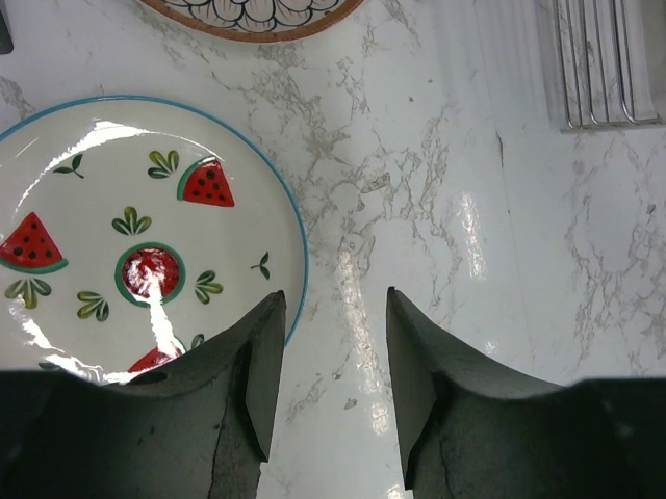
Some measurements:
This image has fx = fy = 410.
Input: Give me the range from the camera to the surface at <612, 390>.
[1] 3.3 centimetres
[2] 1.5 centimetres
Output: 1
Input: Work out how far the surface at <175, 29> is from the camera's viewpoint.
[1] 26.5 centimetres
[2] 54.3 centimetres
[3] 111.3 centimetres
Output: 1
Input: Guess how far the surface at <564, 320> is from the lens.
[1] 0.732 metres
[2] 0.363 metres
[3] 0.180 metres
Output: 2
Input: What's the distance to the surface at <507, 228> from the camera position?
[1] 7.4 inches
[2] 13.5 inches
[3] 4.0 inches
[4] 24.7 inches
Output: 2
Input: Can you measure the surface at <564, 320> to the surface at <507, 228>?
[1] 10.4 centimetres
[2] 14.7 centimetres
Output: 1
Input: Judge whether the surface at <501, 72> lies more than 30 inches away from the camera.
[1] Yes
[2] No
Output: 2
